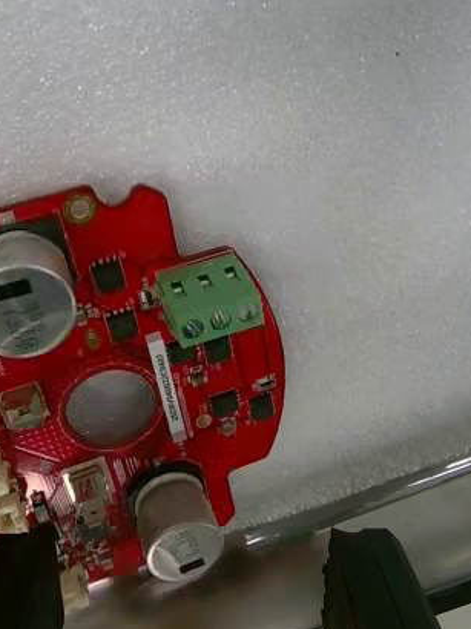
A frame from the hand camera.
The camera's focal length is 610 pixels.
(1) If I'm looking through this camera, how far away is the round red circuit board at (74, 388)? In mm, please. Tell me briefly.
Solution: 116 mm.
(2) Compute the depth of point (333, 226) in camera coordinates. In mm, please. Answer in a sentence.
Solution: It's roughly 118 mm from the lens.
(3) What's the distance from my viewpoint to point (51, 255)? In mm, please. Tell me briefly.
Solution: 92 mm or so.
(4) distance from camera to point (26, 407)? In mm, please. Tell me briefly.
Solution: Somewhere near 113 mm.
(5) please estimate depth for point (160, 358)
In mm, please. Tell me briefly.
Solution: About 118 mm from the camera.
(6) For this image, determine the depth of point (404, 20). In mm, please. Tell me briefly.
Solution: About 100 mm.
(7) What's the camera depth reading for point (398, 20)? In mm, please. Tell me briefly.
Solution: 100 mm, roughly.
